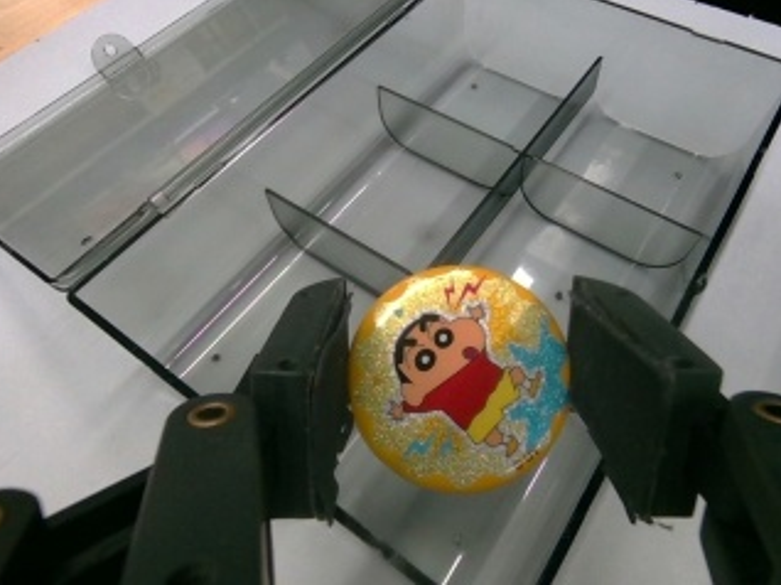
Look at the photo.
Report the depth value at the round yellow glitter badge. (in centimetres) A rough figure will do. Reply in plain English.
The round yellow glitter badge is at a depth of 9 cm.
open gripper how much for the round yellow glitter badge? (in centimetres) A rough figure will do. Reply in plain English.
The real-world width of the round yellow glitter badge is close to 4 cm.
